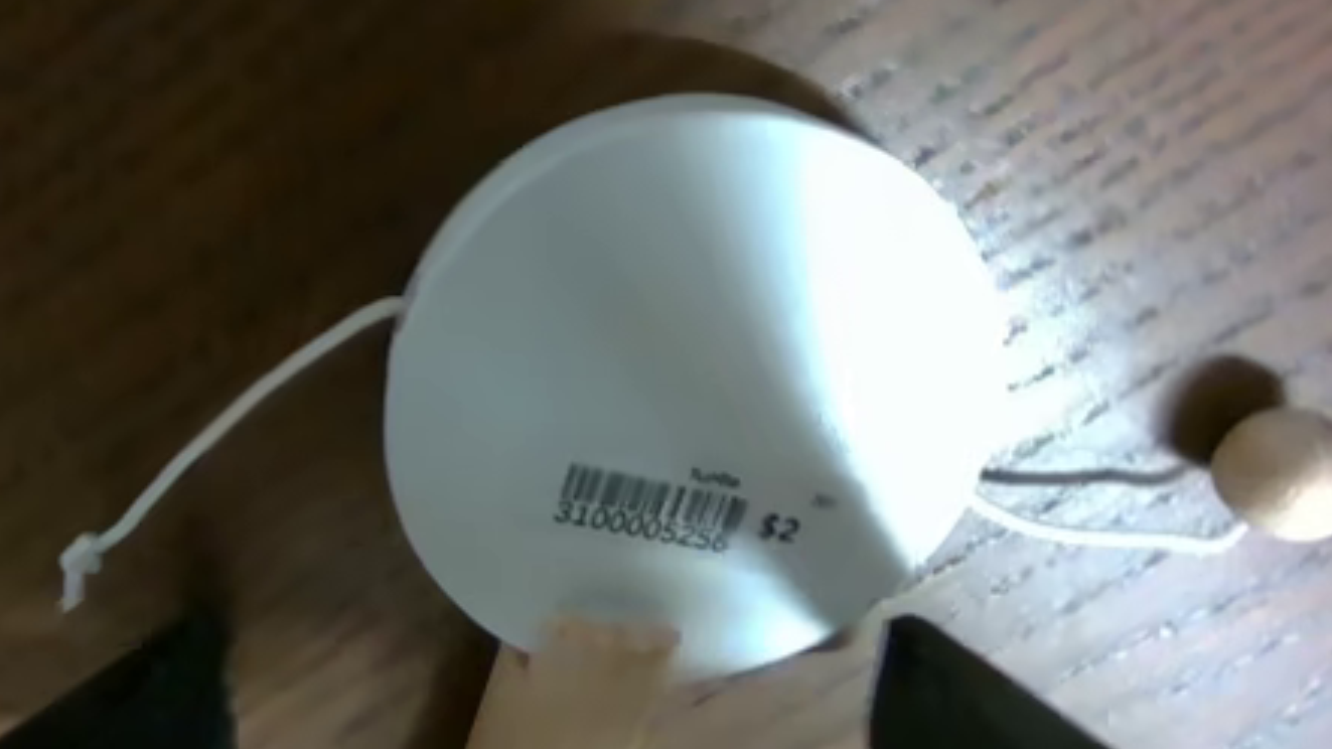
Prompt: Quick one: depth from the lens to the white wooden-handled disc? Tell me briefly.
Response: That's 7.4 centimetres.

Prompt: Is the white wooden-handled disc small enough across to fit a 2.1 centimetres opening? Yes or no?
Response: no

